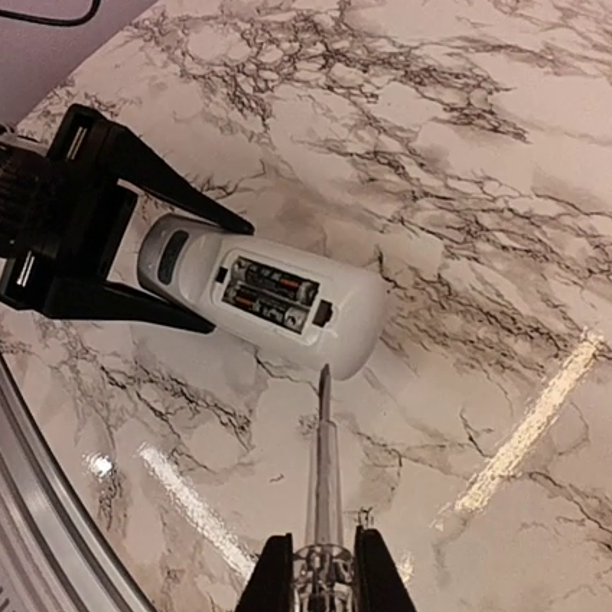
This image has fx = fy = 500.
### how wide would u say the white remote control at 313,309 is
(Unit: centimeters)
4.3 centimeters

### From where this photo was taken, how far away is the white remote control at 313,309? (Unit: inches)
7.6 inches

